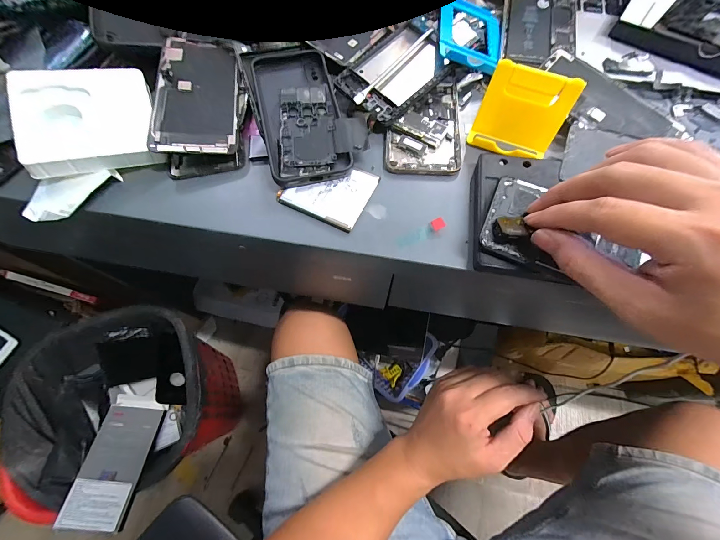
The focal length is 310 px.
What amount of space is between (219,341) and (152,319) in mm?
320

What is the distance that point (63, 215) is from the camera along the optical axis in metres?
0.259

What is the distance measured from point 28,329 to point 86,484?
0.507 meters

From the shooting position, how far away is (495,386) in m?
0.305

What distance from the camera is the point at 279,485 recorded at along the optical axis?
38.1cm

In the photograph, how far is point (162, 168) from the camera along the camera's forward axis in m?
0.289

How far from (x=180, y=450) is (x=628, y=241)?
2.199 feet

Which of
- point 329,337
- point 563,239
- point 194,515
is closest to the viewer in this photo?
point 563,239

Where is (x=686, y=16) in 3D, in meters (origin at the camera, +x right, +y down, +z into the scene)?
(0.342, -0.266, 0.322)

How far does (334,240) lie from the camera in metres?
0.259

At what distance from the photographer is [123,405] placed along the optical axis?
573 mm

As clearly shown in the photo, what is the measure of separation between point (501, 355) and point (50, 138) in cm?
80.3

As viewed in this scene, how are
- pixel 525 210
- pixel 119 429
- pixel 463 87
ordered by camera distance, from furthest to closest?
pixel 119 429
pixel 463 87
pixel 525 210

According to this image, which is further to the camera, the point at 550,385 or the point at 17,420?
the point at 550,385

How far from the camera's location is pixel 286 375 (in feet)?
1.342

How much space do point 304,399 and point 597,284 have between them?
338 millimetres

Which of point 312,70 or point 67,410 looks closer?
point 312,70

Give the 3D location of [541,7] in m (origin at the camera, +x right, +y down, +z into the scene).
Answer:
(0.200, -0.291, 0.339)

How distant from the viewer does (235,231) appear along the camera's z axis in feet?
0.848

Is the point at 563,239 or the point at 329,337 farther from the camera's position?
the point at 329,337

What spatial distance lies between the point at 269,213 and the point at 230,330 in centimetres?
82.2

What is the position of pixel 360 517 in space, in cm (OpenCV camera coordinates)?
(0.1, 24.6, 30.5)

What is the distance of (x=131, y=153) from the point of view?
0.275 meters
